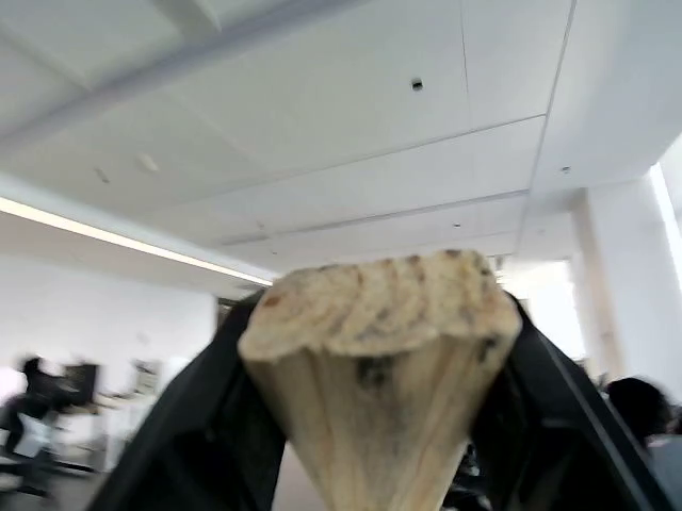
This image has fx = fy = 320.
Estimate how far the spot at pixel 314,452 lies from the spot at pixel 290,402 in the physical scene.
15 mm
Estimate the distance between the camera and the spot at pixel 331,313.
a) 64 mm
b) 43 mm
a) 64 mm
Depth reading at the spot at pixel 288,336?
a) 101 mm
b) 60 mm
b) 60 mm
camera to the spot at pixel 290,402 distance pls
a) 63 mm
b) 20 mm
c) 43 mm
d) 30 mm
a) 63 mm
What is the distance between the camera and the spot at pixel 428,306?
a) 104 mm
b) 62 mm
b) 62 mm
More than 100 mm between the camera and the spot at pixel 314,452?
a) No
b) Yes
a) No
